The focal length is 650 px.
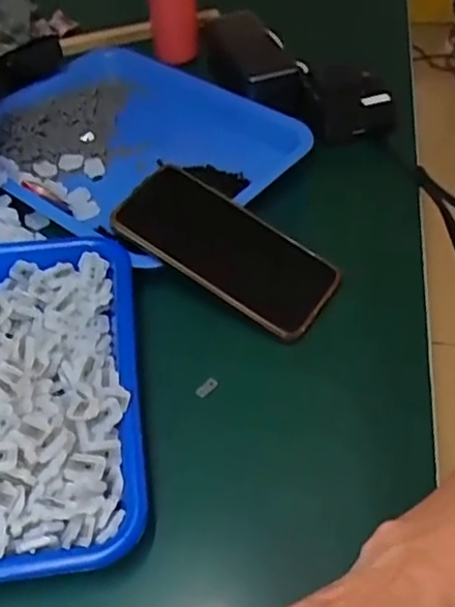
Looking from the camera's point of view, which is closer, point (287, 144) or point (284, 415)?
point (284, 415)

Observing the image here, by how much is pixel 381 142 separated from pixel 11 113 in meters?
0.349

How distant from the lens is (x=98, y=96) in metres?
0.670

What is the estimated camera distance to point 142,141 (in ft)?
2.061

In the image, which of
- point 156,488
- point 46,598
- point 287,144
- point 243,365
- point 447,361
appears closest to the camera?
point 46,598

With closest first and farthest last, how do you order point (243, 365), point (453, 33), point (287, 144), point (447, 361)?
point (243, 365) < point (287, 144) < point (447, 361) < point (453, 33)

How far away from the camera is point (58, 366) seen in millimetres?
419

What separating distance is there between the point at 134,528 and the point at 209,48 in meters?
0.524

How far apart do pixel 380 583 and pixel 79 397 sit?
22.0 cm

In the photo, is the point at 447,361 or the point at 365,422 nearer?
the point at 365,422

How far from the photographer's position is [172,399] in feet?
1.418

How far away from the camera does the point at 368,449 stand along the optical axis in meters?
0.432

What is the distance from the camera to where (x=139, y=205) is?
1.596 feet

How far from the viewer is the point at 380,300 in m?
0.478

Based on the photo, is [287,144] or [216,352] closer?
[216,352]

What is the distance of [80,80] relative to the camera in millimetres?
669

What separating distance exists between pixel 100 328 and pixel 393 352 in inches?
8.19

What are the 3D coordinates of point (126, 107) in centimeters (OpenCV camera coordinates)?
(-9.9, -19.3, 65.2)

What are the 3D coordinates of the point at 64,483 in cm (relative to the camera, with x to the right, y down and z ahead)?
(-9.0, 9.9, 35.6)

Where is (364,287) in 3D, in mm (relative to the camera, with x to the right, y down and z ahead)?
(101, -11, 483)

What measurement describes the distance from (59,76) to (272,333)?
378 millimetres

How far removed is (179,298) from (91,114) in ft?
0.876

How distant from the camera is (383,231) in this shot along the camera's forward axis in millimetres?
517
